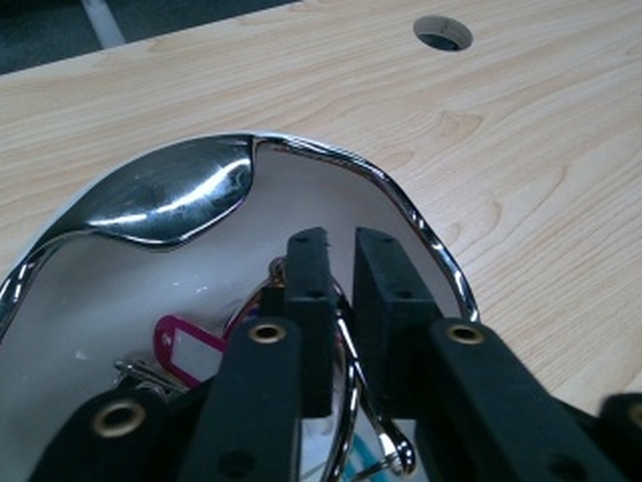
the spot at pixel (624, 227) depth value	27 cm.
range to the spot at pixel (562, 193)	28 cm.
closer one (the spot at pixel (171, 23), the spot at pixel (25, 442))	The spot at pixel (25, 442).
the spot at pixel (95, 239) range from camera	10 cm.
